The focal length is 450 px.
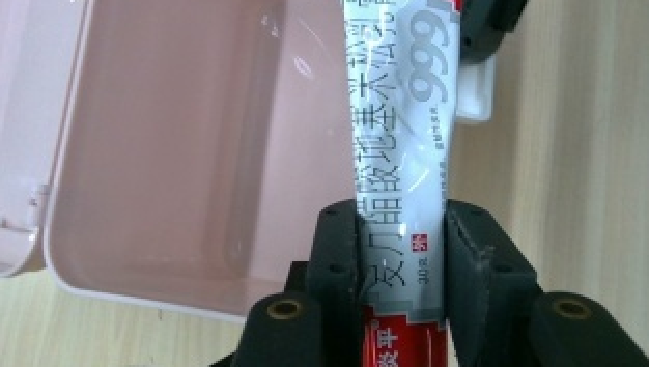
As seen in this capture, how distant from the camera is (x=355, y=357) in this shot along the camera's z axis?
0.238 ft

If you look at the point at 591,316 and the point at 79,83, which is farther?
the point at 79,83

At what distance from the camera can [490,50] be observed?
0.163 meters

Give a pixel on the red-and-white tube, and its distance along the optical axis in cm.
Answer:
(397, 144), 8.5 cm

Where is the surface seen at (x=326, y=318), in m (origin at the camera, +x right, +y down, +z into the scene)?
(0.000, 0.022, 0.071)

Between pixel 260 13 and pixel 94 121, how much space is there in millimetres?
163

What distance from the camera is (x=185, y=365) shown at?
320 millimetres

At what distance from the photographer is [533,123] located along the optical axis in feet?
0.843

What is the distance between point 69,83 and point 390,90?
196mm

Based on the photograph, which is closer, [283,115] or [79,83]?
[79,83]

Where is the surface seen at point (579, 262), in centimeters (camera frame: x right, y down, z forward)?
(14.1, 4.3, 23.4)

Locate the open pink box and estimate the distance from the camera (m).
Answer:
[175,164], 0.280 m

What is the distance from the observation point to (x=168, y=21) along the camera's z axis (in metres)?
0.270

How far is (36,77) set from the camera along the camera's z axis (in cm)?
28.8

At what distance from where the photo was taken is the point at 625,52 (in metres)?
0.244

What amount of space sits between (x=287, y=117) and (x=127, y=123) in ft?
0.360

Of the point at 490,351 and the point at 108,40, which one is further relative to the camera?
the point at 108,40

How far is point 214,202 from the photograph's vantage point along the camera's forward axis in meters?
0.311

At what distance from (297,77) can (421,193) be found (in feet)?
0.841
